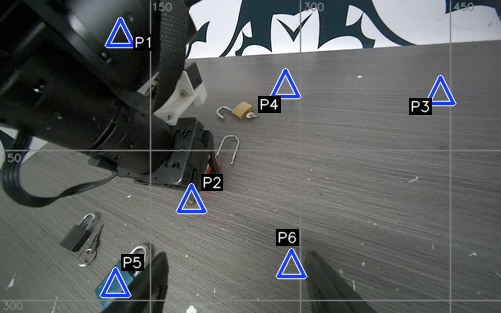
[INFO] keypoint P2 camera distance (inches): 10
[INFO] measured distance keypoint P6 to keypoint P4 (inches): 13
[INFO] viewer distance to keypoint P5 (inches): 7
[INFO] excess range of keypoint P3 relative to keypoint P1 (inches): 8
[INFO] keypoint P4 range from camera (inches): 15
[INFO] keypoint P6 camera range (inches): 7
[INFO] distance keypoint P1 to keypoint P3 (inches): 16
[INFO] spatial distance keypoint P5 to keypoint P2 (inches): 5
